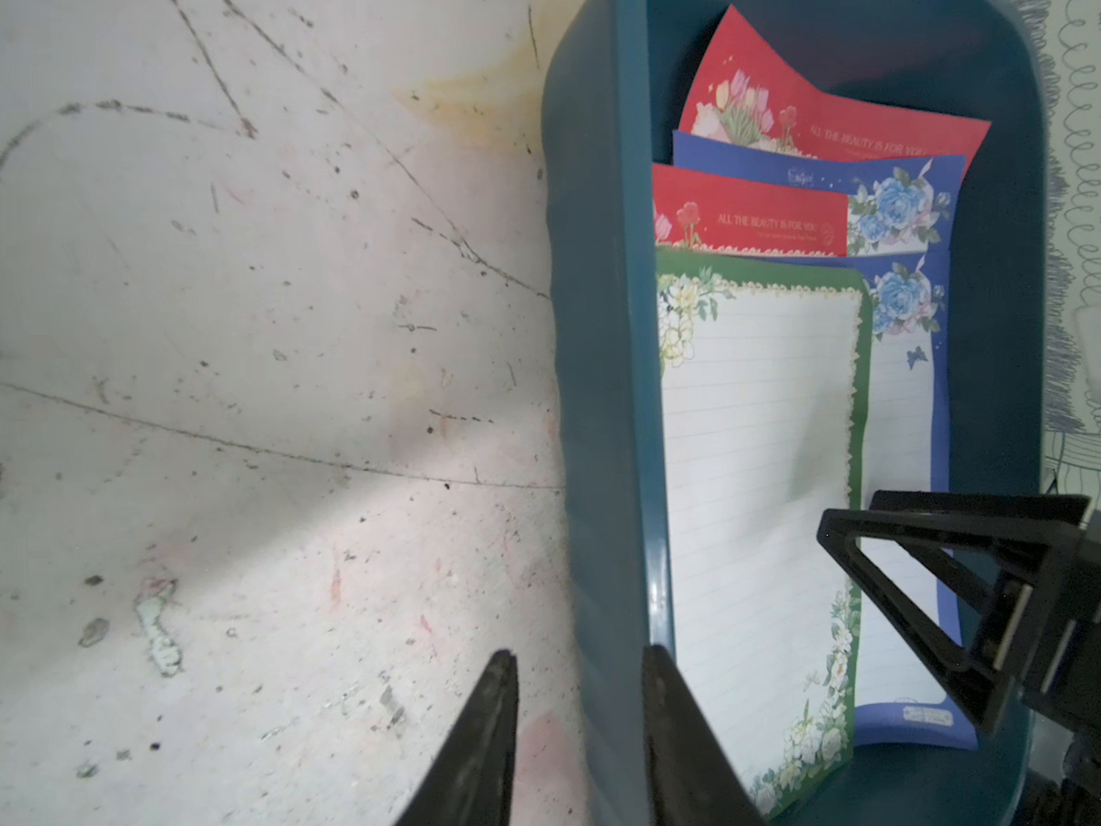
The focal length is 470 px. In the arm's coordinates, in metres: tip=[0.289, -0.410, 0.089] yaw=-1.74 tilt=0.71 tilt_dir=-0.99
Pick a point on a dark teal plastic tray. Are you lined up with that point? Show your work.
Dark teal plastic tray: at (938, 55)
Spot straight below the gripper: (466, 570)
Error right in the image ≈ 0.193 m
Error up in the image ≈ 0.194 m
Image right, in the arm's axes = (cos(yaw), sin(yaw)) = (cos(-1.74), sin(-1.74)) = (-0.168, -0.986)
Image up, in the arm's axes = (-sin(yaw), cos(yaw)) = (0.986, -0.168)
Move = error right × image right + error up × image up = 0.193 × (-0.168, -0.986) + 0.194 × (0.986, -0.168) = (0.159, -0.223) m
Target = tip + move = (0.289, -0.410) + (0.159, -0.223) = (0.448, -0.633) m
Length of the move = √(0.159² + (-0.223)²) = 0.274 m
Lined up (within 0.02 m)? 0.274 ≥ 0.02, so no
